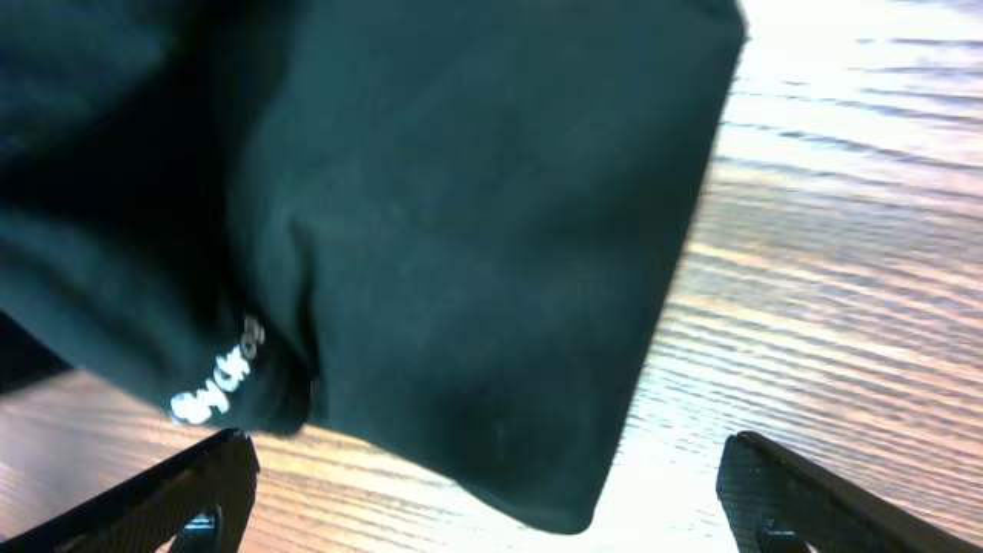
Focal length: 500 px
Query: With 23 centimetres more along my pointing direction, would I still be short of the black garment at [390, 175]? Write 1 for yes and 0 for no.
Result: 0
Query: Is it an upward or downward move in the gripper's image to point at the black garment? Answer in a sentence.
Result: To face the black garment head-on, the arm should shift in its camera frame up.
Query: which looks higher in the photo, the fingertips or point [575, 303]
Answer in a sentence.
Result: In the photo, point [575, 303] appears higher than the fingertips.
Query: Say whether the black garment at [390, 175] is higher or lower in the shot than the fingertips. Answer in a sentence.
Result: In the shot, the black garment at [390, 175] appears higher than the fingertips.
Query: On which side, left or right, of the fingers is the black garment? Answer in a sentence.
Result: With the gripper as reference, the black garment sits to the left.
